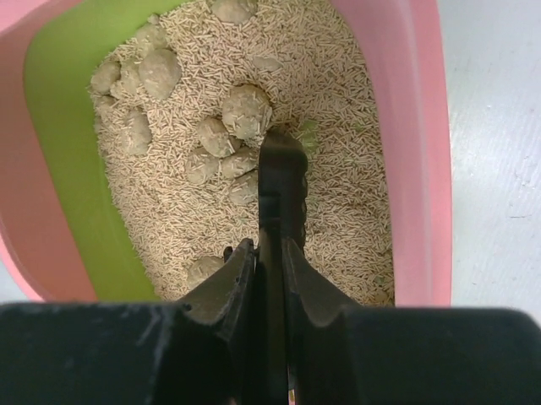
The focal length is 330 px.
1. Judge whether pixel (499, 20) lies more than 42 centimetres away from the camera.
no
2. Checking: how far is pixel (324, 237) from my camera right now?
28.4 centimetres
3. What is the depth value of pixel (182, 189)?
28.0 centimetres
